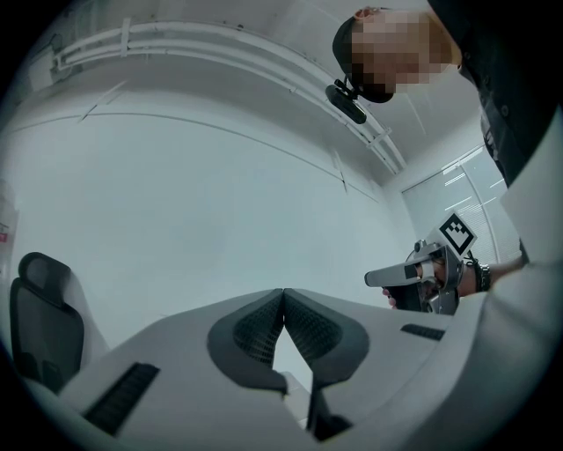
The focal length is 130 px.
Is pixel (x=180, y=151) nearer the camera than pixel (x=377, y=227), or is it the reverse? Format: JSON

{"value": "pixel (x=180, y=151)"}

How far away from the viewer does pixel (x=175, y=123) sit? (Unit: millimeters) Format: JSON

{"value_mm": 581}

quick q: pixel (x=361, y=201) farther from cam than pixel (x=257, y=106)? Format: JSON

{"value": true}

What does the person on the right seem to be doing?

Operating a hand-held gripper device

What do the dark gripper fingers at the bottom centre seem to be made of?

They seem to be made of black rubber or plastic with a textured inner surface.

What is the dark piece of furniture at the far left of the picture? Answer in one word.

Chair

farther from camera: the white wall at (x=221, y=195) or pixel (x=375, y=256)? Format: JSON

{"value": "pixel (x=375, y=256)"}

